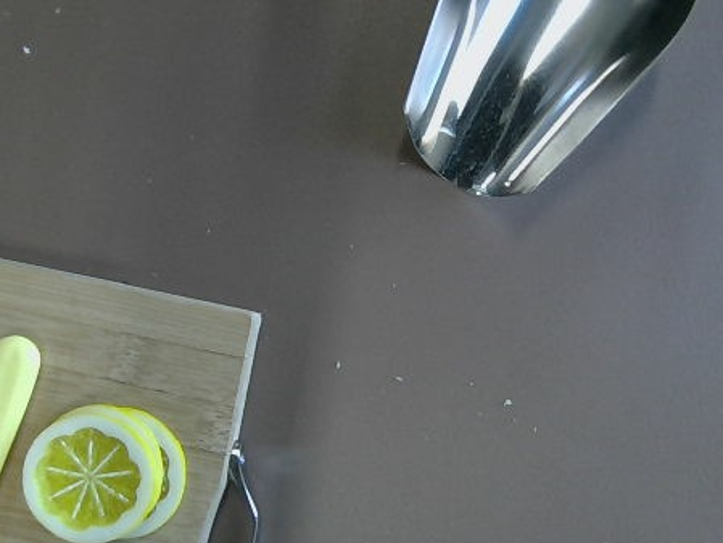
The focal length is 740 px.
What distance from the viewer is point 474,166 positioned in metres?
0.332

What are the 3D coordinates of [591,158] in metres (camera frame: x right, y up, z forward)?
(0.105, 0.051, 0.339)

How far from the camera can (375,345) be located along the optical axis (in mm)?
345

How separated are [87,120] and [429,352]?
192 mm

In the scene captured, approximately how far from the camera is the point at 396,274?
0.345 m

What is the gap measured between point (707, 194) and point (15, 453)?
0.334 metres

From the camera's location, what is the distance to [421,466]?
34.3cm

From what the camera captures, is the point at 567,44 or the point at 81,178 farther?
the point at 81,178

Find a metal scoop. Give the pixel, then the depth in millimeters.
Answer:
(556,53), 319 millimeters

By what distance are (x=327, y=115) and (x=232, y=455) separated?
0.530 feet

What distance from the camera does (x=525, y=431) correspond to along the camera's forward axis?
1.116 feet

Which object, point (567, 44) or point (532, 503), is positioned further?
point (532, 503)

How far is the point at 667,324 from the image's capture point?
0.336 m

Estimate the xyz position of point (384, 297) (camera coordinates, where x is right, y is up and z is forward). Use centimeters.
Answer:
(1.1, -1.2, 34.5)

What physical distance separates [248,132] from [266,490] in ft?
0.548

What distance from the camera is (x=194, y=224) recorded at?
1.153 ft

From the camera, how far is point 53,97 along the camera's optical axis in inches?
14.03

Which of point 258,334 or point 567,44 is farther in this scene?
point 258,334
